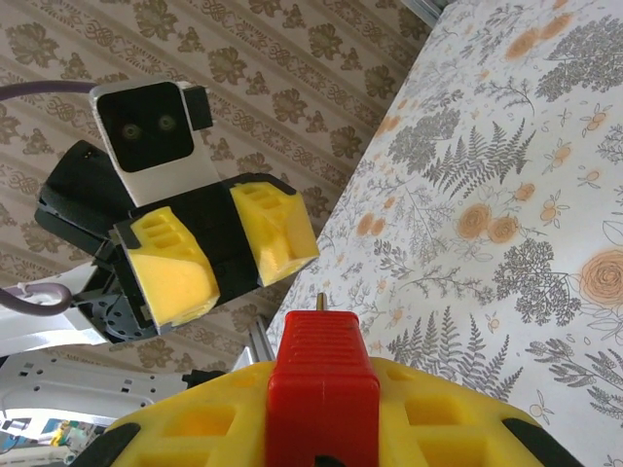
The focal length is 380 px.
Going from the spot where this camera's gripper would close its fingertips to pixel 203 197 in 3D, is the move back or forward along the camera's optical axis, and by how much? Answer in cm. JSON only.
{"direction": "forward", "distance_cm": 11.9}

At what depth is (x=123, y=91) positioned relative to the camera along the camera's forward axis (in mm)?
181

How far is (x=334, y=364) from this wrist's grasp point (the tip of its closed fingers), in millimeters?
22

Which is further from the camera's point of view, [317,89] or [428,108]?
[317,89]

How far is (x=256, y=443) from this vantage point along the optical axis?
0.06m

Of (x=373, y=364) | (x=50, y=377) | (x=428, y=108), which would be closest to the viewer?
(x=373, y=364)

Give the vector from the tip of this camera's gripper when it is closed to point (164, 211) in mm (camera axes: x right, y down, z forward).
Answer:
(-75, -46, 92)

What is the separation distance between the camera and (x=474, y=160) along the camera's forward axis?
43.2cm

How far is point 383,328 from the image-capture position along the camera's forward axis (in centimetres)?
43.8

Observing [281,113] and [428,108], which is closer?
[428,108]

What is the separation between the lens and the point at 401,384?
0.248 feet

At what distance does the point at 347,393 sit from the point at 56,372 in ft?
1.55

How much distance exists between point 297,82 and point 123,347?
61.7 centimetres

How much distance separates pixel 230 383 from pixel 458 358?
0.30 meters

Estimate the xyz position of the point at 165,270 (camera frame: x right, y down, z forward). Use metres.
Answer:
(-0.057, 0.015, 0.147)

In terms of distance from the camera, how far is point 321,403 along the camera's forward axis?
2.63 inches

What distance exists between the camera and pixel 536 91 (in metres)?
0.39

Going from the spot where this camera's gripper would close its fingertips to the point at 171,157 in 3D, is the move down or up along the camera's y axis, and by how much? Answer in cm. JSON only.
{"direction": "up", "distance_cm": 7.7}

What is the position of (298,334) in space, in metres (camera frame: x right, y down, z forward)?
(-0.004, 0.024, 0.090)

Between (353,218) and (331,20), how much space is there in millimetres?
398

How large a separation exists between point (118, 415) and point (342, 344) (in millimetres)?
435

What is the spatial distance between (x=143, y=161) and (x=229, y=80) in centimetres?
56.2

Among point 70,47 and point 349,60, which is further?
point 349,60

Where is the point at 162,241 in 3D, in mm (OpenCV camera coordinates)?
(-64, 4, 160)

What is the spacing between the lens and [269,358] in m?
0.67

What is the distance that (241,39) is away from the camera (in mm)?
690

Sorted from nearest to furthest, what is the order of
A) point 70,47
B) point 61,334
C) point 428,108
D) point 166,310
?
1. point 166,310
2. point 61,334
3. point 428,108
4. point 70,47
